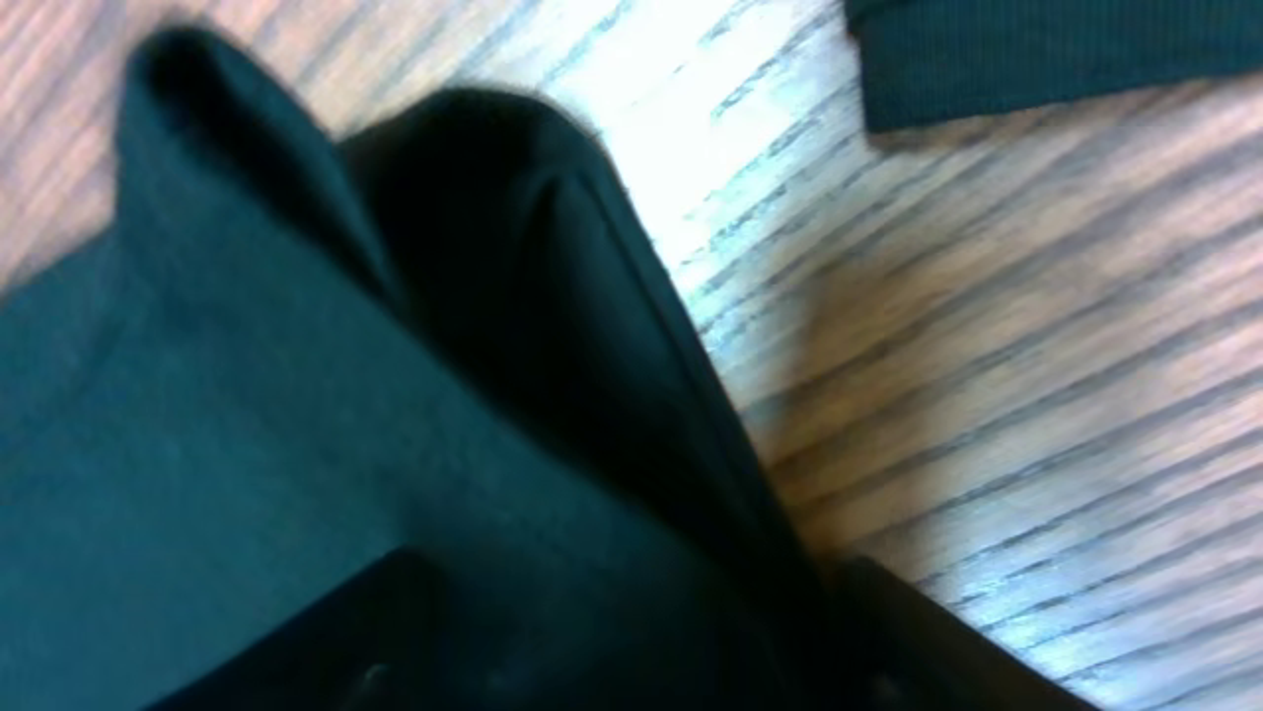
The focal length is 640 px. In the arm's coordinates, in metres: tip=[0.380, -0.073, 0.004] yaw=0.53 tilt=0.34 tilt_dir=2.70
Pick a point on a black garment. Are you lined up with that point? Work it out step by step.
Black garment: pixel (358, 376)
Spot straight below the gripper: (631, 571)
Offset right in the image: about -0.047 m
Offset up in the image: about 0.029 m
Image right, in the arm's axes = (cos(yaw), sin(yaw)) = (cos(0.53), sin(0.53)) = (0.863, 0.506)
Image up, in the arm's axes = (-sin(yaw), cos(yaw)) = (-0.506, 0.863)
Move = offset right * image right + offset up * image up = -0.047 * (0.863, 0.506) + 0.029 * (-0.506, 0.863) = (-0.055, 0.001) m
Goal = tip + move = (0.380, -0.073) + (-0.055, 0.001) = (0.325, -0.072) m
Length of the move = sqrt((-0.055)^2 + 0.001^2) = 0.055 m
Lined up (within 0.02 m)? 0.055 >= 0.02, so no
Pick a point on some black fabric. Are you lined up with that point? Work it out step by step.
Black fabric: pixel (962, 58)
Spot straight below the gripper: (631, 571)
Offset right in the image: about 0.042 m
Offset up in the image: about 0.074 m
Image right, in the arm's axes = (cos(yaw), sin(yaw)) = (cos(0.53), sin(0.53)) = (0.863, 0.506)
Image up, in the arm's axes = (-sin(yaw), cos(yaw)) = (-0.506, 0.863)
Move = offset right * image right + offset up * image up = 0.042 * (0.863, 0.506) + 0.074 * (-0.506, 0.863) = (-0.001, 0.085) m
Goal = tip + move = (0.380, -0.073) + (-0.001, 0.085) = (0.379, 0.012) m
Length of the move = sqrt((-0.001)^2 + 0.085^2) = 0.085 m
Lined up (within 0.02 m)? 0.085 >= 0.02, so no
